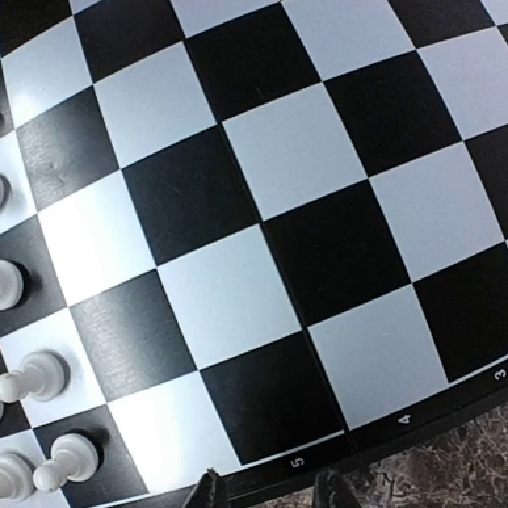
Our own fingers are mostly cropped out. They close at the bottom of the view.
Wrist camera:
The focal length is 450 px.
Straight-line range from the fingertips to the small white pawn at [75, 460]: 6 cm.
The separation between the fingertips and the board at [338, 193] measures 8 cm.
